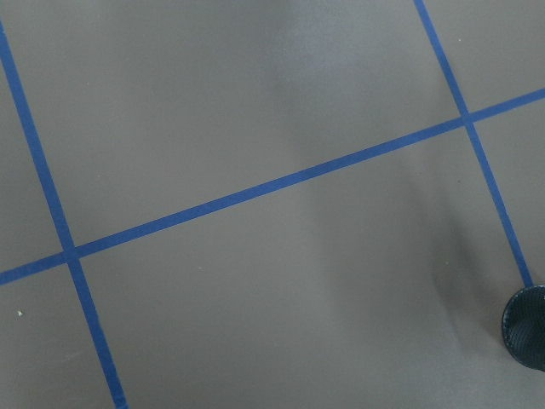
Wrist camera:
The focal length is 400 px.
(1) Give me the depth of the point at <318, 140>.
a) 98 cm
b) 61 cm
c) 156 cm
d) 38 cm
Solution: d) 38 cm
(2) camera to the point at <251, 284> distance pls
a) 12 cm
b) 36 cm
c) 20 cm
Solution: b) 36 cm
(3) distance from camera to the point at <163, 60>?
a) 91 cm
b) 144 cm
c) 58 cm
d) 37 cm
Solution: d) 37 cm
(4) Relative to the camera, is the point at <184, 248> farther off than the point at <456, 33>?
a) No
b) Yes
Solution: a) No
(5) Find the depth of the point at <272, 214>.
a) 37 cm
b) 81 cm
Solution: a) 37 cm
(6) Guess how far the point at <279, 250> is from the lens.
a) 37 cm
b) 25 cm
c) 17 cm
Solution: a) 37 cm
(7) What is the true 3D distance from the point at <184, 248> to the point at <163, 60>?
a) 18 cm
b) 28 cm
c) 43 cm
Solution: a) 18 cm
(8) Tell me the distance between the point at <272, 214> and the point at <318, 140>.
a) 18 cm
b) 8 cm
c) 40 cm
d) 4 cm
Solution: b) 8 cm
